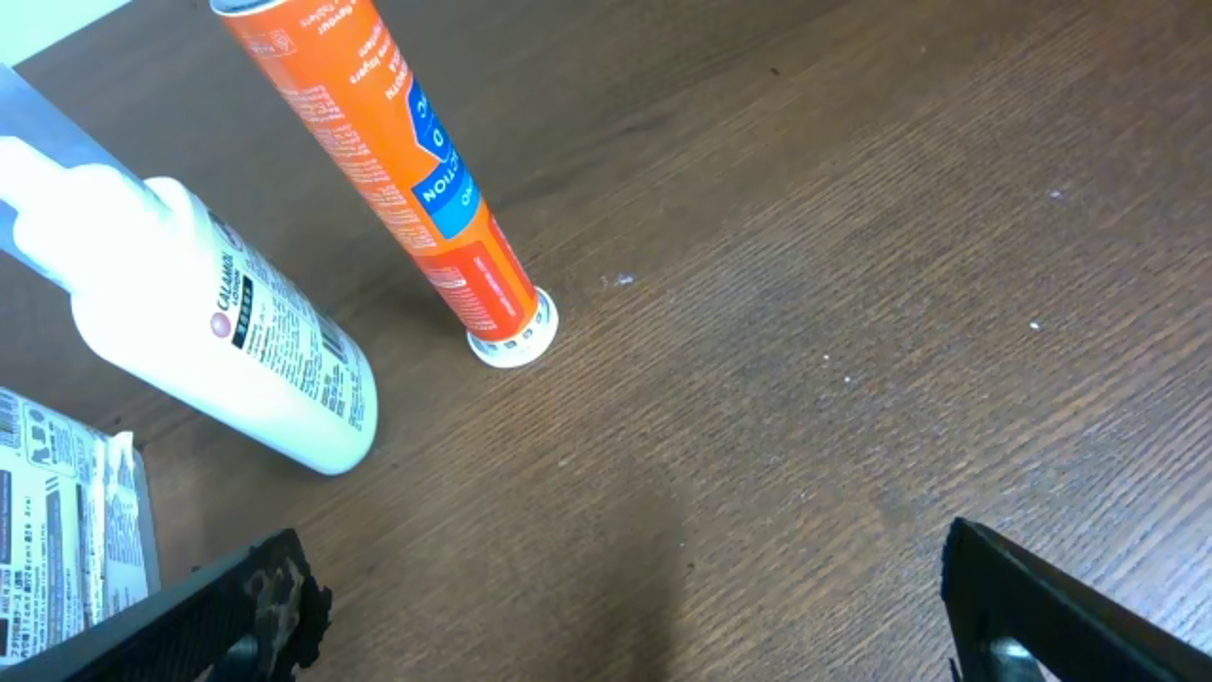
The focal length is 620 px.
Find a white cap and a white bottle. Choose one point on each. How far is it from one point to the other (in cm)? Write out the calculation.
White cap: at (506, 353), depth ≈ 22.2 cm
White bottle: at (192, 313), depth ≈ 15.0 cm
Gap in the image plane ≈ 6.8 cm
Depth gap = 22.2 - 15.0 = 7.2 cm
Total distance = sqrt(gap in the image plane^2 + depth gap^2) = sqrt(6.8^2 + 7.2^2) = 9.9 cm
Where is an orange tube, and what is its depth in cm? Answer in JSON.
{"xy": [322, 48], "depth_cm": 12.1}
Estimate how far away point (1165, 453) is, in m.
0.166
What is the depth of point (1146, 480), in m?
0.164
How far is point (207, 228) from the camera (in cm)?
15.7
